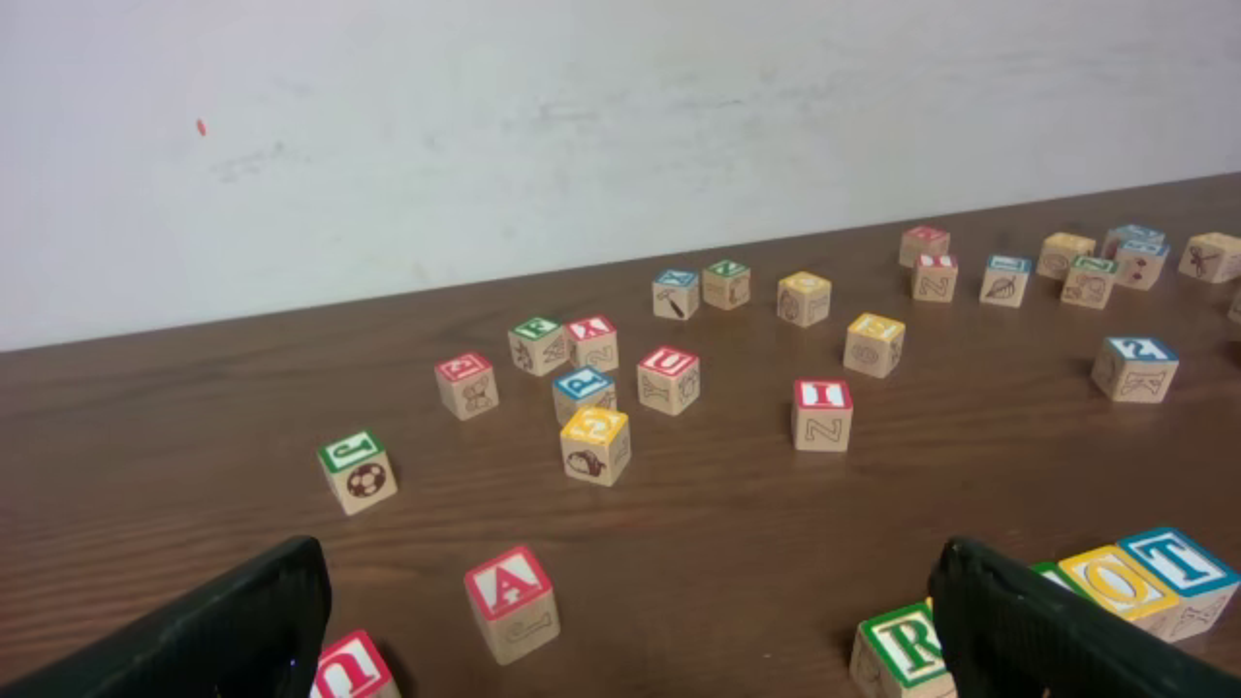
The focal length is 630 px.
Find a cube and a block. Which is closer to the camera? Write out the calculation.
Cube: at (355, 464), depth ≈ 34.1 cm
Block: at (510, 590), depth ≈ 26.1 cm
Depths: 26.1 < 34.1
Answer: block
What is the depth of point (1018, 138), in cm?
66.7
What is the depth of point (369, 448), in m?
0.349
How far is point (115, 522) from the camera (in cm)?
35.8
